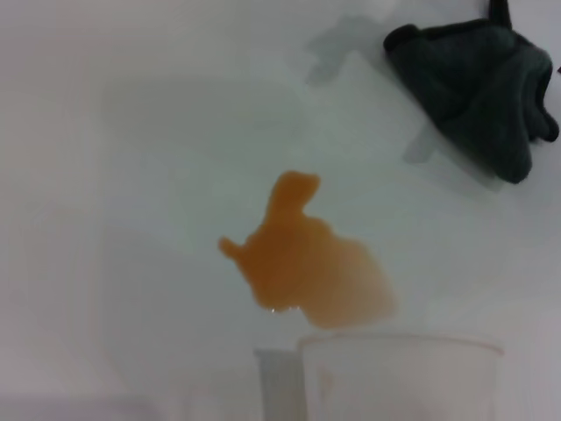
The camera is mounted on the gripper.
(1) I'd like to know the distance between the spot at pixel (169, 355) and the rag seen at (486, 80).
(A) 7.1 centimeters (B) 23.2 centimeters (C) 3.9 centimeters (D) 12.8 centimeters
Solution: (B)
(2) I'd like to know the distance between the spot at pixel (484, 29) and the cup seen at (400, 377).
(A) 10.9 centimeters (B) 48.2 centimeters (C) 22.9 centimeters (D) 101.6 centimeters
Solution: (C)
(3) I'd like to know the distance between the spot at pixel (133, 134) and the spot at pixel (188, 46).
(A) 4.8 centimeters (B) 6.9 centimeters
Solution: (B)
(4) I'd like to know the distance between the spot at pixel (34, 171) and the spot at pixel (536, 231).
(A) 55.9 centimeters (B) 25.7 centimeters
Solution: (B)
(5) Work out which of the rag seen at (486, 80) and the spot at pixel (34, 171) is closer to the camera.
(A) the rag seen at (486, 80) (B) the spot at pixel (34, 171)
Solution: (B)
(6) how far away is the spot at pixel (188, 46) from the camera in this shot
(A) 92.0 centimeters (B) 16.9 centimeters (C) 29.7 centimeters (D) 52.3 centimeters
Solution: (C)
